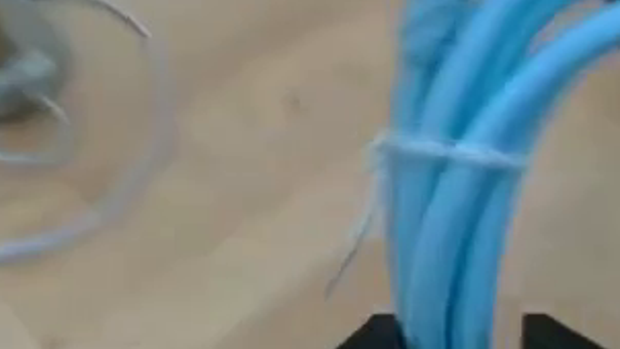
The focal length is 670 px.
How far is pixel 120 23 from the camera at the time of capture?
1.623ft

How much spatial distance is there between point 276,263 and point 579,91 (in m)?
0.284

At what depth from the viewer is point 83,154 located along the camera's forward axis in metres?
0.439

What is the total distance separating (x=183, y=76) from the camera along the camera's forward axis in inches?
18.82

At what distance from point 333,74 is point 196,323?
0.678 ft

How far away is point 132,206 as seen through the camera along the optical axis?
1.396ft

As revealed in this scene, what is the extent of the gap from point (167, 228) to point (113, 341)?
2.93 inches

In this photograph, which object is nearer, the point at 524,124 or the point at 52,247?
the point at 524,124

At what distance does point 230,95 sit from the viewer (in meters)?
0.475

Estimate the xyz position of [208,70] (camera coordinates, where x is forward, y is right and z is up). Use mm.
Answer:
(482, -69, 71)

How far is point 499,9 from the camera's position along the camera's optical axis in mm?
98

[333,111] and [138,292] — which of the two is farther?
[333,111]

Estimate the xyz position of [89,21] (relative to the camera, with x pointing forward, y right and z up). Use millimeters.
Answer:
(492, -151, 105)

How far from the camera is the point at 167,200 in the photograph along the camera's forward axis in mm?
430

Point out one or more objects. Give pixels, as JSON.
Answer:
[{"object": "white band", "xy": [444, 152]}]

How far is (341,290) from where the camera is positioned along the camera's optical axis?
411mm

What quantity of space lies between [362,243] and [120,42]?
0.722ft
